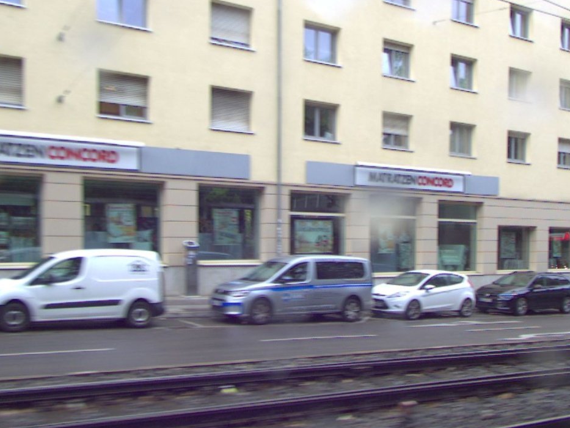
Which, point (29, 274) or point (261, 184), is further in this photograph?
point (261, 184)

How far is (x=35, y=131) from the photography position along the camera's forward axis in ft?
57.3

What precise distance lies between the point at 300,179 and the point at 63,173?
331 inches

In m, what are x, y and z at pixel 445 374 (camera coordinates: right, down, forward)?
(1.90, 1.83, 7.09)

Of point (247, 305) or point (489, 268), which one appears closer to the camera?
point (247, 305)

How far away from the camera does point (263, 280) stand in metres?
15.7

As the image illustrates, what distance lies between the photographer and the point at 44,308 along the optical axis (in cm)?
1276

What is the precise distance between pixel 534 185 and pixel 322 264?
17252mm

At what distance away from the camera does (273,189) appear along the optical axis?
71.2 ft

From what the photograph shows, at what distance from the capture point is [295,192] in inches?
866

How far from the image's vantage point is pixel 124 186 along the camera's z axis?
41893 millimetres

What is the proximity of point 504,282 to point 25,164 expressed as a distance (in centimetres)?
1605

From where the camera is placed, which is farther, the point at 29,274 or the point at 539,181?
the point at 539,181

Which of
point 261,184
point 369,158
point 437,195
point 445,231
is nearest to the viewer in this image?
point 261,184

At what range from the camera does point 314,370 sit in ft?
25.4

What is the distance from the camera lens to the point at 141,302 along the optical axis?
13.9 meters

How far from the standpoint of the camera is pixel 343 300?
1688cm

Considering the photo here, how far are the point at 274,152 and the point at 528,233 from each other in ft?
48.7

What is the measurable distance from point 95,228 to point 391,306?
27397 millimetres

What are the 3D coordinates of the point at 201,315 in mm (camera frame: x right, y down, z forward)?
(-2147, 2492, 15158)

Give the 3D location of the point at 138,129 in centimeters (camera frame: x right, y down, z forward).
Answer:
(-463, -252, 1919)

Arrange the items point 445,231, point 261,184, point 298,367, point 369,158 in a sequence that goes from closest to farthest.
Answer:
point 298,367 → point 261,184 → point 369,158 → point 445,231

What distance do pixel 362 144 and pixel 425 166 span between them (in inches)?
132
